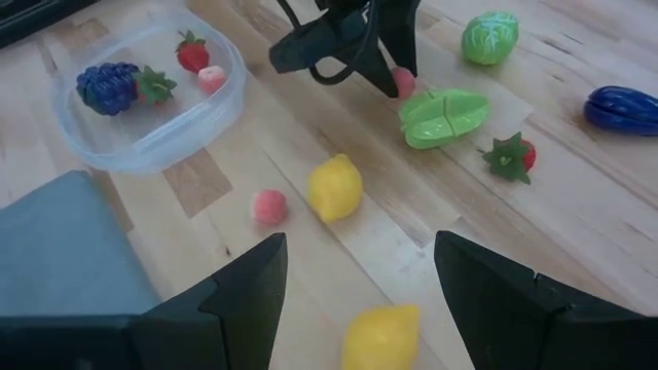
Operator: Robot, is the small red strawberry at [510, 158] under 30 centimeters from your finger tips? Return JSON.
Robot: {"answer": true}
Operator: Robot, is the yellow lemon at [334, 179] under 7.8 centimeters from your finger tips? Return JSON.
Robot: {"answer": false}
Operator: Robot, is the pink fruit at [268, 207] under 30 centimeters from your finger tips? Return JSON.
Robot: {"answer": true}
